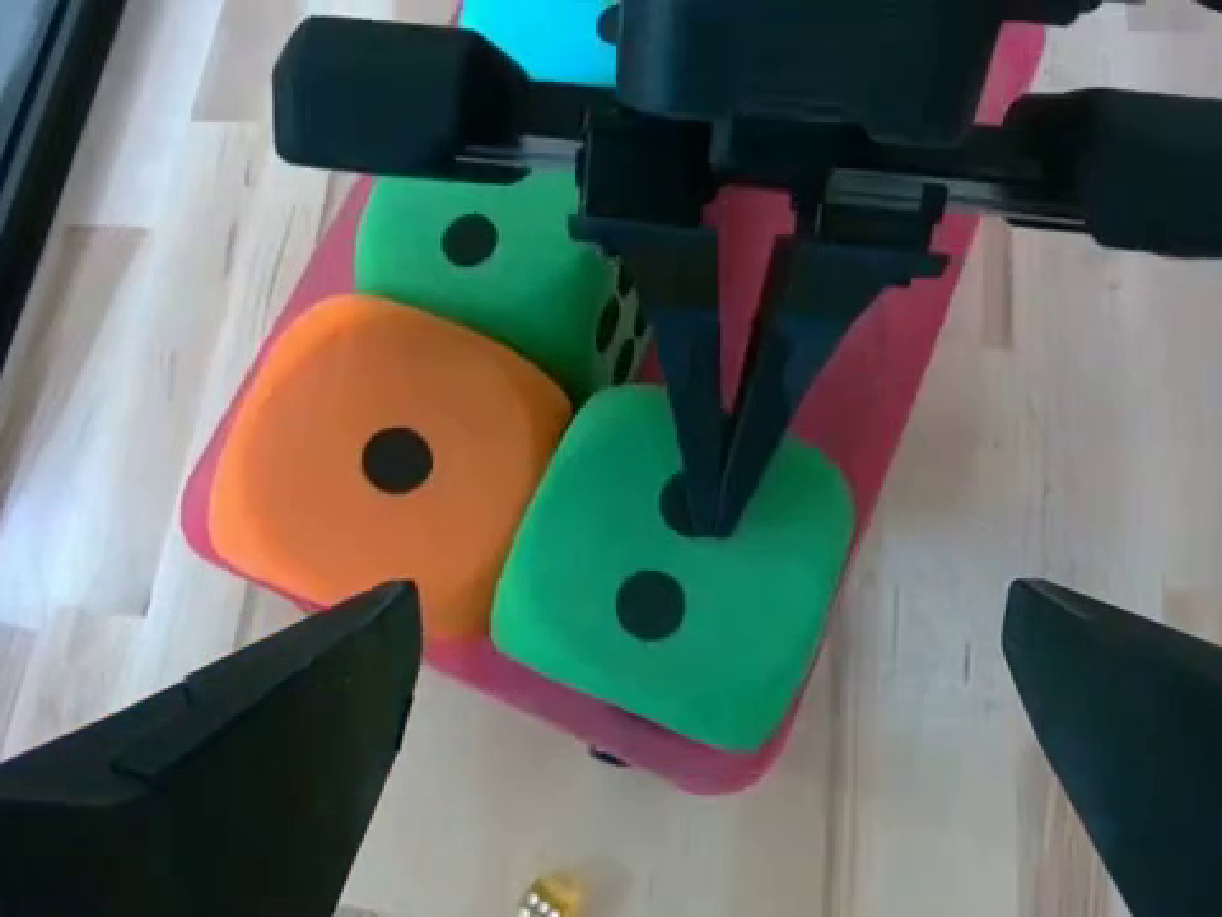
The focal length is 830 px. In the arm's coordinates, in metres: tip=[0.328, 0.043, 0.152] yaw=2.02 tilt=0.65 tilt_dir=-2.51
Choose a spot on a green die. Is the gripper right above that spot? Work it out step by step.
Green die: pixel (663, 620)
Spot straight below the gripper: (741, 651)
Error right in the image ~ -0.018 m
Error up in the image ~ 0.007 m
Image right, in the arm's axes = (cos(yaw), sin(yaw)) = (cos(2.02), sin(2.02)) = (-0.434, 0.901)
Image up, in the arm's axes = (-sin(yaw), cos(yaw)) = (-0.901, -0.434)
Move = error right * image right + error up * image up = -0.018 * (-0.434, 0.901) + 0.007 * (-0.901, -0.434) = (0.002, -0.019) m
New position = tip + move = (0.328, 0.043) + (0.002, -0.019) = (0.330, 0.024) m
Length of the move = sqrt(0.002**2 + (-0.019)**2) = 0.019 m
Lined up (within 0.02 m)? 0.019 < 0.02, so yes
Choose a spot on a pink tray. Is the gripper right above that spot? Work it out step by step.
Pink tray: pixel (854, 411)
Spot straight below the gripper: (741, 651)
Error right in the image ~ 0.033 m
Error up in the image ~ 0.066 m
Image right, in the arm's axes = (cos(yaw), sin(yaw)) = (cos(2.02), sin(2.02)) = (-0.434, 0.901)
Image up, in the arm's axes = (-sin(yaw), cos(yaw)) = (-0.901, -0.434)
Move = error right * image right + error up * image up = 0.033 * (-0.434, 0.901) + 0.066 * (-0.901, -0.434) = (-0.074, 0.001) m
New position = tip + move = (0.328, 0.043) + (-0.074, 0.001) = (0.254, 0.044) m
Length of the move = sqrt((-0.074)**2 + 0.001**2) = 0.074 m
Lined up (within 0.02 m)? 0.074 >= 0.02, so no
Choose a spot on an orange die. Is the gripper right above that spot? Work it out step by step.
Orange die: pixel (400, 421)
Spot straight below the gripper: (741, 651)
Error right in the image ~ -0.084 m
Error up in the image ~ 0.058 m
Image right, in the arm's axes = (cos(yaw), sin(yaw)) = (cos(2.02), sin(2.02)) = (-0.434, 0.901)
Image up, in the arm's axes = (-sin(yaw), cos(yaw)) = (-0.901, -0.434)
Move = error right * image right + error up * image up = -0.084 * (-0.434, 0.901) + 0.058 * (-0.901, -0.434) = (-0.016, -0.101) m
New position = tip + move = (0.328, 0.043) + (-0.016, -0.101) = (0.312, -0.058) m
Length of the move = sqrt((-0.016)**2 + (-0.101)**2) = 0.102 m
Lined up (within 0.02 m)? 0.102 >= 0.02, so no
